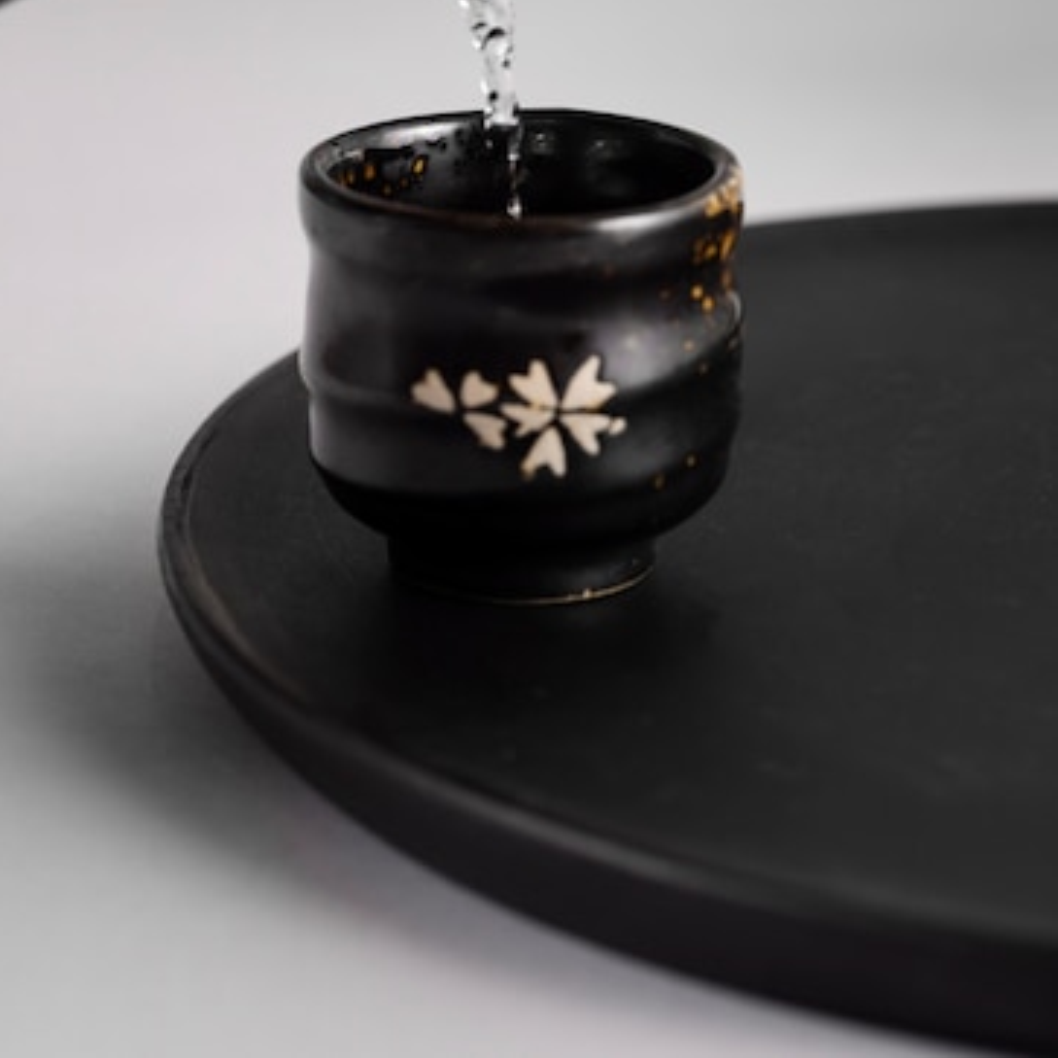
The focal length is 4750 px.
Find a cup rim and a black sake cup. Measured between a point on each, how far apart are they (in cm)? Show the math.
Cup rim: pixel (534, 220), depth ≈ 52.0 cm
Black sake cup: pixel (523, 345), depth ≈ 52.4 cm
Difference in the image plane ≈ 1.4 cm
Depth difference = 52.4 - 52.0 = 0.4 cm
Total distance = √(difference in the image plane² + depth difference²) = √(1.4² + 0.4²) = 1.5 cm
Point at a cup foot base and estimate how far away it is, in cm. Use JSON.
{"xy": [523, 572], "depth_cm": 53.4}
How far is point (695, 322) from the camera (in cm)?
53.2
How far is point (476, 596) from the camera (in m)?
0.537
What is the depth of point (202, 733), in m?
0.538
